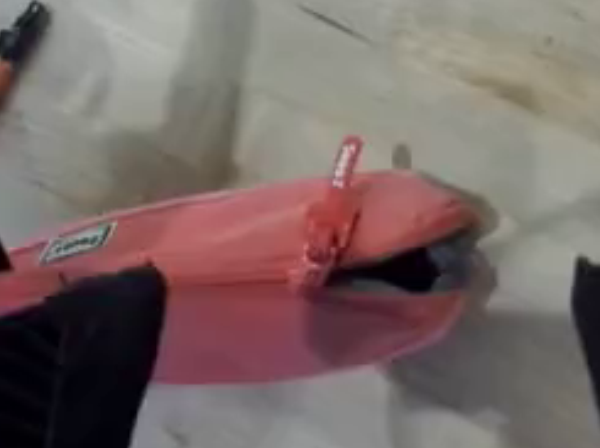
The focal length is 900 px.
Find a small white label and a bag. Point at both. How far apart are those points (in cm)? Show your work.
Small white label: at (84, 241), depth ≈ 39.7 cm
Bag: at (317, 265), depth ≈ 31.9 cm
Difference in the image plane ≈ 10.7 cm
Depth difference = 39.7 - 31.9 = 7.8 cm
Total distance = √(difference in the image plane² + depth difference²) = √(10.7² + 7.8²) = 13.2 cm
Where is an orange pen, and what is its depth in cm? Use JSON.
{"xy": [13, 50], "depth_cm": 44.4}
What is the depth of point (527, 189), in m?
0.40
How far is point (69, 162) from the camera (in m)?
0.45
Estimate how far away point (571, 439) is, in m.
0.40
